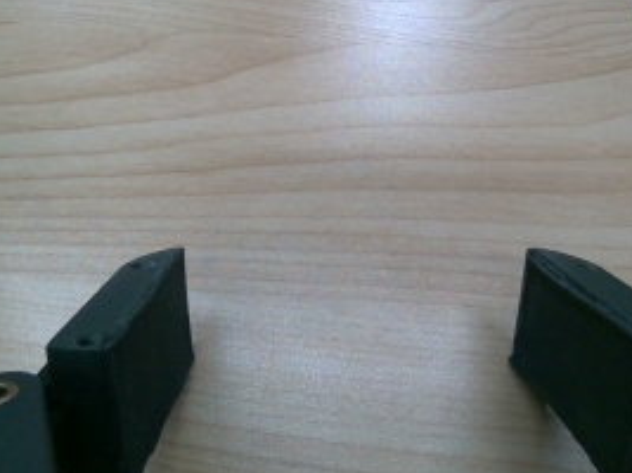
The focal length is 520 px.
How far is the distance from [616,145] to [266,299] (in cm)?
9.9

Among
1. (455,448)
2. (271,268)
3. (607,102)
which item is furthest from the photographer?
(607,102)

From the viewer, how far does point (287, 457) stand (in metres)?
0.096

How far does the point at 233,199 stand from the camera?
0.126 metres

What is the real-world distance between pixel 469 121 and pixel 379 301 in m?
0.059

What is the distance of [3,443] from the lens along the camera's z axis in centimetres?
5.5

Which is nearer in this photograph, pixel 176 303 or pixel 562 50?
pixel 176 303

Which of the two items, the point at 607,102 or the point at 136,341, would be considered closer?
the point at 136,341

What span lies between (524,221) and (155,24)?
0.404 ft

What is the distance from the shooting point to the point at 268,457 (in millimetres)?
96

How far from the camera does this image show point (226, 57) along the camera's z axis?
153 mm

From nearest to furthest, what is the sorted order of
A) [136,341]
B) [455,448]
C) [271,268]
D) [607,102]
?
1. [136,341]
2. [455,448]
3. [271,268]
4. [607,102]

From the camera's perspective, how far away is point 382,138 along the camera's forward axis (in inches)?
5.37

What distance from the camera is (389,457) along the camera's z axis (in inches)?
3.77

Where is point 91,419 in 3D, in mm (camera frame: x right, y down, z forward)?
(-29, 24, 65)

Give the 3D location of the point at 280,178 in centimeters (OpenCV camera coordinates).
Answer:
(-0.9, -1.4, 13.0)

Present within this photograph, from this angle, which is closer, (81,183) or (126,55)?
(81,183)

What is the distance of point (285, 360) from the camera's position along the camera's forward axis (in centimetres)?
10.5

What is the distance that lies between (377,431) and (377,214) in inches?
1.98

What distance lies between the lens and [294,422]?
0.099m

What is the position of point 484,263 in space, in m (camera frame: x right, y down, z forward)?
(0.038, 0.006, 0.117)

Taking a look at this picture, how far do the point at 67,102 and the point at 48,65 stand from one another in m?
0.018

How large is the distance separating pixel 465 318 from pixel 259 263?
0.047m
